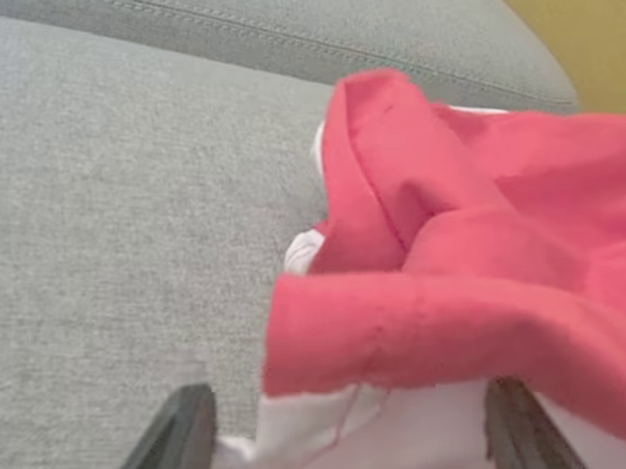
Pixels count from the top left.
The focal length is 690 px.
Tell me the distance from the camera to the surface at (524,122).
26.5 centimeters
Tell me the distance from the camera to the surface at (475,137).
26.2 centimeters
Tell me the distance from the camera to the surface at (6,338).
15.2 centimeters
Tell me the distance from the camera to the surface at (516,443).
8.5 centimeters
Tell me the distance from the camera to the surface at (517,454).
8.4 centimeters
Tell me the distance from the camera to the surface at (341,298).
9.6 centimeters
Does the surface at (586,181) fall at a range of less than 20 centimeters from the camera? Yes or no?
no
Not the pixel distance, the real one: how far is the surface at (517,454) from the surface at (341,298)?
3.2 centimeters
